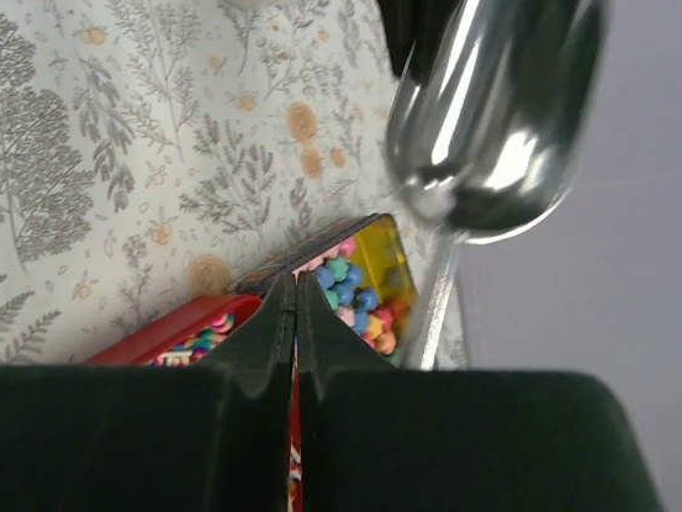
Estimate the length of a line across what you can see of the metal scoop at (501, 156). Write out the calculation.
Physical size ≈ 5.9 cm
Edge pixels: (387, 132), (574, 172)
Size in the image = √((574 - 387)² + (172 - 132)²) = 191 px
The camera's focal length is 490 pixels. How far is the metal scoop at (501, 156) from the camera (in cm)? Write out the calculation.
Distance from the camera = focal length · physical size / size in the image = 490 · 5.9 / 191 = 15.1 cm
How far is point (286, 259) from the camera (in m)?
0.393
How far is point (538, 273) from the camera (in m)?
0.593
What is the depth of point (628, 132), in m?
0.517
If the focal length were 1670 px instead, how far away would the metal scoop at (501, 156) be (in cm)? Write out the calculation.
Distance from the camera = focal length · physical size / size in the image = 1670 · 5.9 / 191 = 51.6 cm
